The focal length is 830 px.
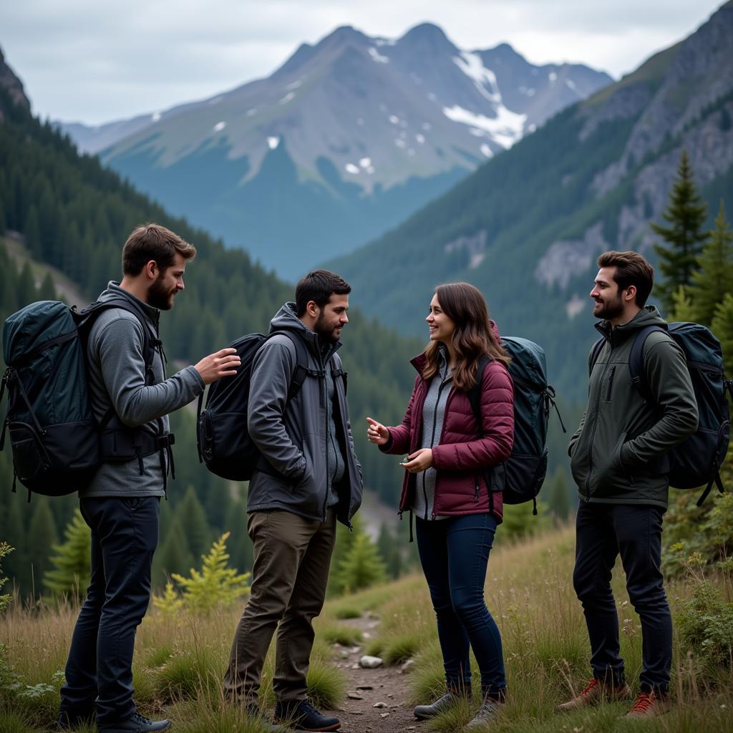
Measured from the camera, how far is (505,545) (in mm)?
20719

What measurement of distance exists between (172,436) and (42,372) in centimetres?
78

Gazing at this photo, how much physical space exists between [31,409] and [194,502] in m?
58.3

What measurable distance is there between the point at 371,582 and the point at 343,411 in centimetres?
2781

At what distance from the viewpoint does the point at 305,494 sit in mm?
5020

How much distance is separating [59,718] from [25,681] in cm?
67

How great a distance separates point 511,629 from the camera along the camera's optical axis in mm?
6496

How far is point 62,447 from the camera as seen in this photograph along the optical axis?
4508 millimetres

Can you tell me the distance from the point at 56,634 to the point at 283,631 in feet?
6.99

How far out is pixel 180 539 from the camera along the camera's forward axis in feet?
171

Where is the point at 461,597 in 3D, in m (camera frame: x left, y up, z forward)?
(-0.57, -1.39, 5.00)

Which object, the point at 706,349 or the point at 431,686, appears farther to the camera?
the point at 431,686

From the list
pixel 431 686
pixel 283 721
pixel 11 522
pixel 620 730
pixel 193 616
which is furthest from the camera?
pixel 11 522

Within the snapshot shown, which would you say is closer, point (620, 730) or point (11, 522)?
point (620, 730)

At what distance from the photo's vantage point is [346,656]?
900 cm

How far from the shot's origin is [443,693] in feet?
19.5

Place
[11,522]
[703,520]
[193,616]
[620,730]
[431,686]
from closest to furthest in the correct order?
1. [620,730]
2. [431,686]
3. [193,616]
4. [703,520]
5. [11,522]

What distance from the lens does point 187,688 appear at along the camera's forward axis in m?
5.78

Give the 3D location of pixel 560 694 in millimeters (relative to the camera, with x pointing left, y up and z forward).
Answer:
(-1262, -2139, 5418)

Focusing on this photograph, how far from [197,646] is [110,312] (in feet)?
8.64

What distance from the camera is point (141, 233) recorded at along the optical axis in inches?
194

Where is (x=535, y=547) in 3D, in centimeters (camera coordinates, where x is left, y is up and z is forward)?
(-298, -320, 1467)

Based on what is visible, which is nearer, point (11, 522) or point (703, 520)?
point (703, 520)
